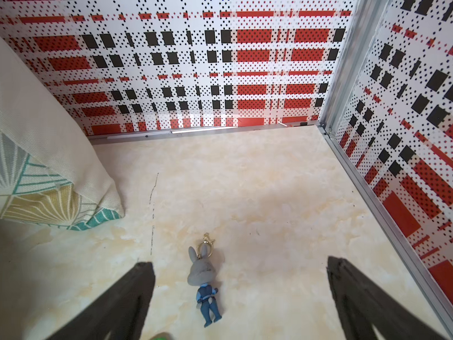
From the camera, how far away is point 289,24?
0.354 meters

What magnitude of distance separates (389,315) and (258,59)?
0.433 metres

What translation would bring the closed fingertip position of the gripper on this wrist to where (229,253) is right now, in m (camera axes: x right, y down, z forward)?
(-0.003, 0.062, 0.179)

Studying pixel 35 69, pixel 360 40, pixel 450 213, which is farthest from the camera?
pixel 35 69

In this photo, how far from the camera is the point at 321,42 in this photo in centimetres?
37.5

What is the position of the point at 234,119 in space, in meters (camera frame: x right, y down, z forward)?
(0.024, -0.126, 0.498)

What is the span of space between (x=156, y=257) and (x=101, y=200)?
4.81 inches

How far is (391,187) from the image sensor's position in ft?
1.112

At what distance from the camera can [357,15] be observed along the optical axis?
32.8cm

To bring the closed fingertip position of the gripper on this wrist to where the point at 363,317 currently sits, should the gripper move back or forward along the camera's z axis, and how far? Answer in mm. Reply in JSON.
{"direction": "back", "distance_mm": 23}

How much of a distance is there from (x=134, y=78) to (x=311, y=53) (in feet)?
1.262

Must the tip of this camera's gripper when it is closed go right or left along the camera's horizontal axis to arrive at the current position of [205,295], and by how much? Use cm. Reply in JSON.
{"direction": "left", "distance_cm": 3.1}

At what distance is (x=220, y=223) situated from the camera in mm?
308

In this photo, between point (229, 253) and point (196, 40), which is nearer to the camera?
point (229, 253)

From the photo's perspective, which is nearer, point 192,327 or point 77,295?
point 192,327

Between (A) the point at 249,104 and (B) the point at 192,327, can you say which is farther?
(A) the point at 249,104

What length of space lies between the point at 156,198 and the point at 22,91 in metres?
0.203

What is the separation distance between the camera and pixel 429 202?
0.272 meters

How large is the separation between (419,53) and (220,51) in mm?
329

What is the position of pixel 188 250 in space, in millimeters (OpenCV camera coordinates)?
(-49, 101, 262)

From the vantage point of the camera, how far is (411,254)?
0.296 meters

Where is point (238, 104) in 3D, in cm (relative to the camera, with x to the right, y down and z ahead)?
(3.1, -15.2, 47.5)

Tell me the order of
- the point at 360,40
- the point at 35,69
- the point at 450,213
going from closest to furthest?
the point at 450,213 < the point at 360,40 < the point at 35,69

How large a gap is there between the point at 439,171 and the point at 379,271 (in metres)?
0.161

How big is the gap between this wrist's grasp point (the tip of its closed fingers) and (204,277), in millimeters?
160

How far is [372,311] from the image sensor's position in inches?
2.52

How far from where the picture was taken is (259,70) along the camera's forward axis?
41.7 centimetres
